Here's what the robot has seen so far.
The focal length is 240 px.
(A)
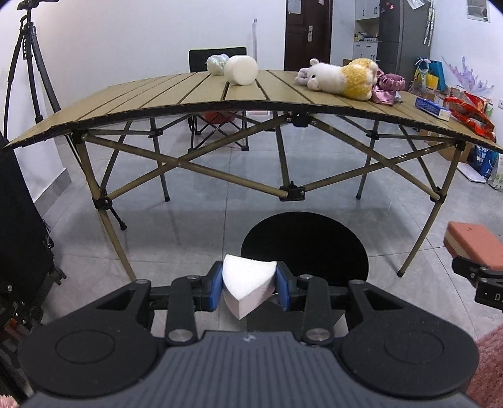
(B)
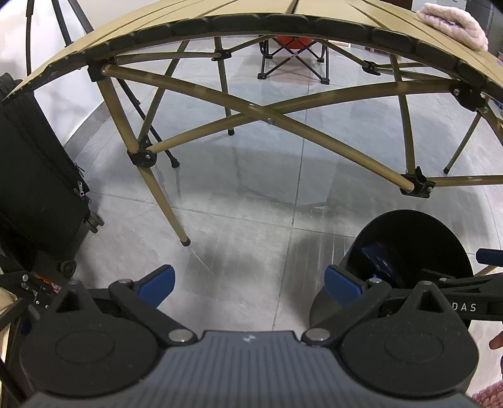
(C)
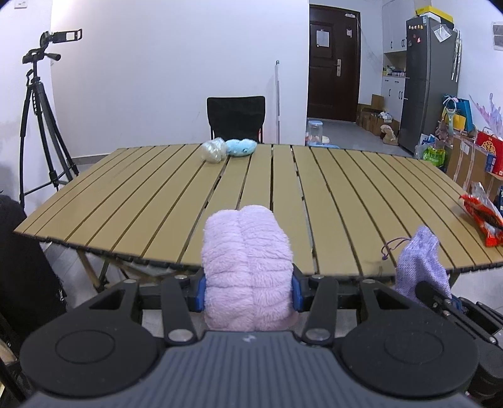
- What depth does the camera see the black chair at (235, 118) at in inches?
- About 53.9 inches
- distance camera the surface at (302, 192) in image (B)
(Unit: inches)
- About 25.1 inches
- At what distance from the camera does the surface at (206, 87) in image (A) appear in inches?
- About 15.1 inches
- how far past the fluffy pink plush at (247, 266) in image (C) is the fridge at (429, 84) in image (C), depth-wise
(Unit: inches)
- About 64.7 inches
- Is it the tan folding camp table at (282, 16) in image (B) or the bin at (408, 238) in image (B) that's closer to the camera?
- The tan folding camp table
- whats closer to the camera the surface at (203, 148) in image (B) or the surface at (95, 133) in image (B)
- The surface at (203, 148) in image (B)
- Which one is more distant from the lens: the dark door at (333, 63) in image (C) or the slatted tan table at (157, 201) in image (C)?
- The dark door
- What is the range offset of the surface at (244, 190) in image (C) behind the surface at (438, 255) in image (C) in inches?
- About 7.4 inches
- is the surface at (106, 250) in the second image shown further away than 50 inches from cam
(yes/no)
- No
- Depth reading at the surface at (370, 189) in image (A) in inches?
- About 40.4 inches
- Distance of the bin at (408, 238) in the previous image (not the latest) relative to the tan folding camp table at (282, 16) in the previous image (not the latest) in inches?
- About 13.9 inches
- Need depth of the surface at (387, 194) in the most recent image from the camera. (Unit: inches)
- About 17.9 inches
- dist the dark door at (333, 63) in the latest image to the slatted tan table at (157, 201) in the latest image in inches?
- About 162.7 inches
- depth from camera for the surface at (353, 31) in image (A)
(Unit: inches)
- About 120.0 inches
